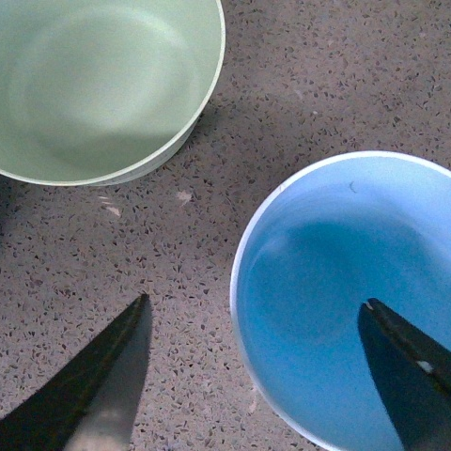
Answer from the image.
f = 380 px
**Question:** How much up or down, in gripper terms, separates the jaws' aim from the mint-green bowl @ (55, 91)?
**Answer:** up by 4 cm

**Question:** How far past the fingertips, in the pointing direction, is the mint-green bowl @ (55, 91)?
**Answer:** approx. 12 cm

**Question:** Work out how far left or right the mint-green bowl @ (55, 91) is from the claw.
**Answer:** left by 9 cm

